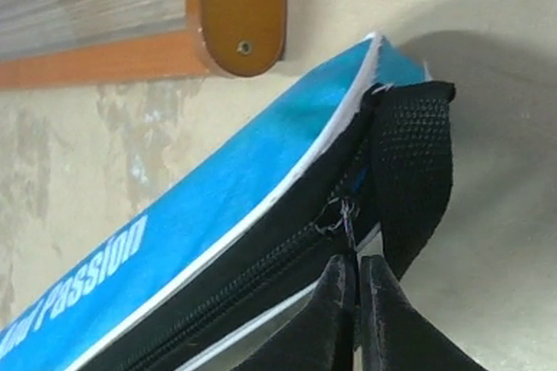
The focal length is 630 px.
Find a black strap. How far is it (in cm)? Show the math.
Position in the image: (410, 125)
Endpoints: (372, 178), (453, 180)
Size in pixels = √((453 - 372)² + (180 - 178)²) = 81 px
Real size ≈ 2.1 cm
Depth = focal length × real size / size in pixels = 630 × 2.1 / 81 = 16.3 cm
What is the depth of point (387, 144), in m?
0.152
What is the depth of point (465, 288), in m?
0.207
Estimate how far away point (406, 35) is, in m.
0.218
